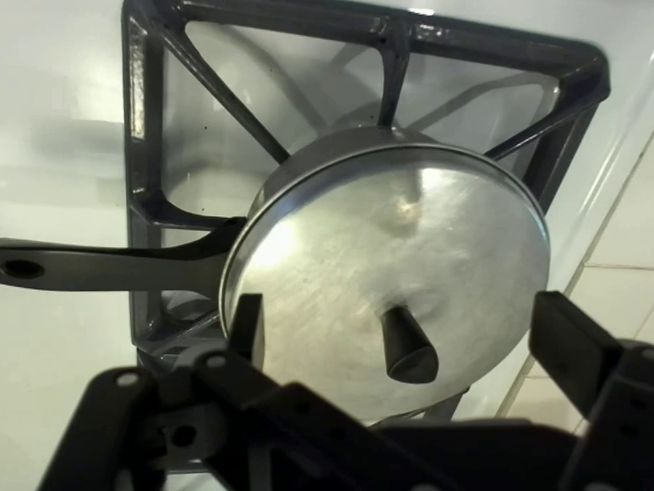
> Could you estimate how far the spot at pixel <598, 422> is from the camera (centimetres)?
8.9 centimetres
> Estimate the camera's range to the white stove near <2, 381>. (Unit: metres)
0.349 metres
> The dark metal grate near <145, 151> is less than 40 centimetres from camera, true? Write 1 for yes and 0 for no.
1
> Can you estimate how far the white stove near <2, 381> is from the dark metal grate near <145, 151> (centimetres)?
21.5 centimetres
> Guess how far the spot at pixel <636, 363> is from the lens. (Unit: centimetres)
11.4 centimetres
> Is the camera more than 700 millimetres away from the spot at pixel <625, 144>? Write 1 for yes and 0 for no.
0
